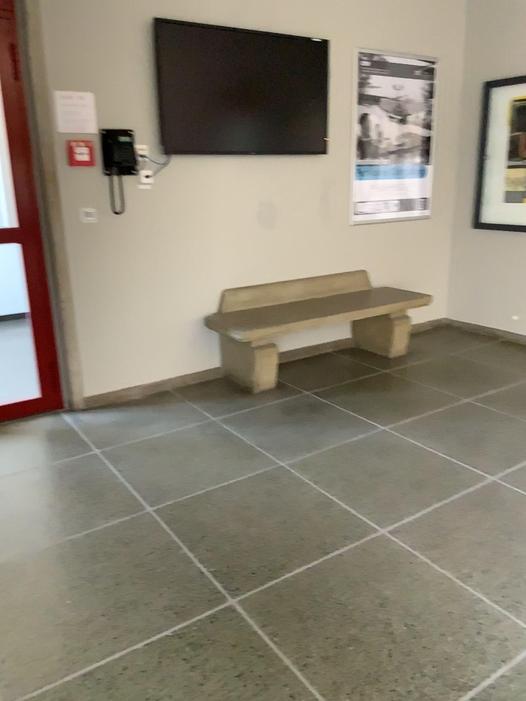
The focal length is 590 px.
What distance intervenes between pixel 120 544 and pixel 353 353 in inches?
104

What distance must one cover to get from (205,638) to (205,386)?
7.10ft

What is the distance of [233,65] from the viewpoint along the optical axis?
11.8 feet

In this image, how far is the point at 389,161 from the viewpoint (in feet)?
14.9

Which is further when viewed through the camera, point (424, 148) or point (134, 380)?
point (424, 148)

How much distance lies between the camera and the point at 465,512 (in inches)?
93.7

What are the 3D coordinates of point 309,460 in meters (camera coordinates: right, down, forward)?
(0.23, 0.57, 2.85)

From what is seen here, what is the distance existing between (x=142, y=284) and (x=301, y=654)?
8.18 ft

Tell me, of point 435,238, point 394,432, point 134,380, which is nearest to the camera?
point 394,432

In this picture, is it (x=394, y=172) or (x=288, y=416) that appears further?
(x=394, y=172)

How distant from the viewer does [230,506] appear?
2461 mm

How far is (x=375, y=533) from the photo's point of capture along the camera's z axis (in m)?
2.25

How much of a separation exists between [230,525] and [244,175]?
2410 mm

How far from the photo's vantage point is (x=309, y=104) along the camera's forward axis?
4.00 metres

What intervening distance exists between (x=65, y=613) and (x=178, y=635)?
1.26 feet

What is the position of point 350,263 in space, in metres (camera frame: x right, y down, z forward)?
(0.69, -0.62, 4.57)

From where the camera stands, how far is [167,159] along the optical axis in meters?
3.54

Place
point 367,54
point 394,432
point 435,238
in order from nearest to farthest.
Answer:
point 394,432 < point 367,54 < point 435,238

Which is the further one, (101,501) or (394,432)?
(394,432)

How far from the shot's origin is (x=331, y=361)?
13.9 ft

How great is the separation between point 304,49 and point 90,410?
107 inches

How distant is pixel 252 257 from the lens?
160 inches

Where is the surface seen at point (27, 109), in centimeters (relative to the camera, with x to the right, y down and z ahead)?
(-122, -121, 304)
